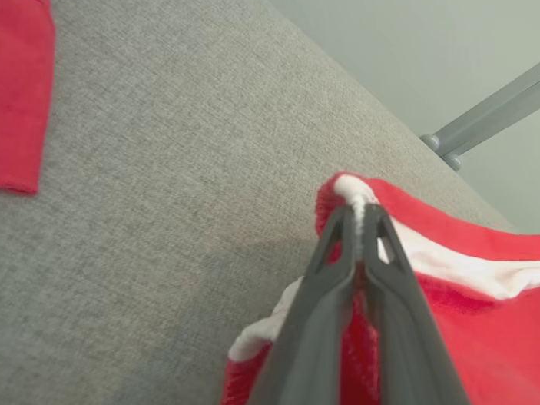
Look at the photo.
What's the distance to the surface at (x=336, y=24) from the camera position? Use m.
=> 0.559 m
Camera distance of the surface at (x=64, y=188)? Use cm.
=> 13.2 cm
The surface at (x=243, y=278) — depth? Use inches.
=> 5.9 in
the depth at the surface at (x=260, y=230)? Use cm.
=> 16.5 cm
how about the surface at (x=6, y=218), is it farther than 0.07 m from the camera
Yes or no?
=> yes
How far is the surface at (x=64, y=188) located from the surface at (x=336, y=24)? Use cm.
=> 53.1 cm
